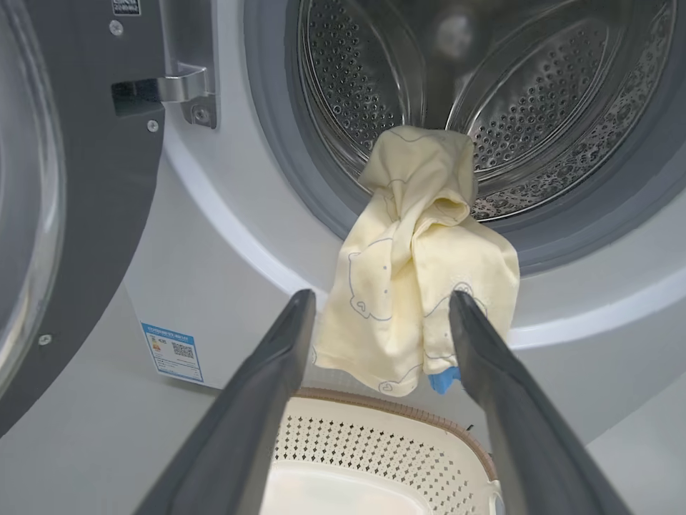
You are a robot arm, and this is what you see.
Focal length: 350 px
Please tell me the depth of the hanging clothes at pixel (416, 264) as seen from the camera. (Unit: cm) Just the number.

28.4

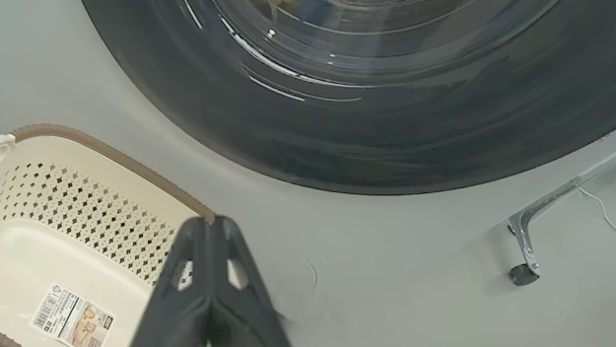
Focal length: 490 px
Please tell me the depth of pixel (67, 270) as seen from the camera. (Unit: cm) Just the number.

50.6

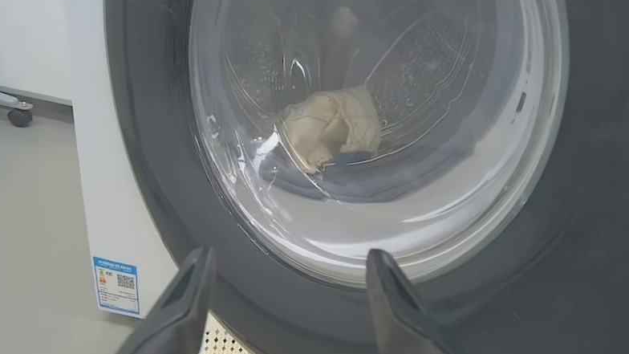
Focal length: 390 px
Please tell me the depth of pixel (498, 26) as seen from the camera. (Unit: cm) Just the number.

38.5

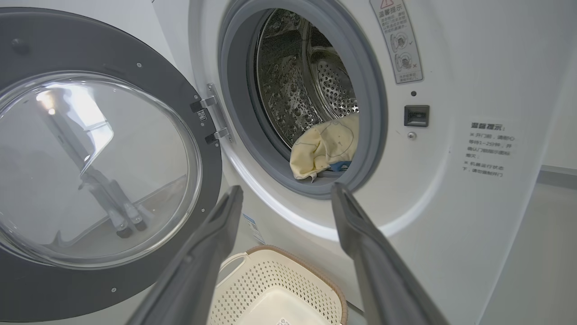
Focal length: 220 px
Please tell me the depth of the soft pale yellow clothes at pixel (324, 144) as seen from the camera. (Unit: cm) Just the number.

41.3

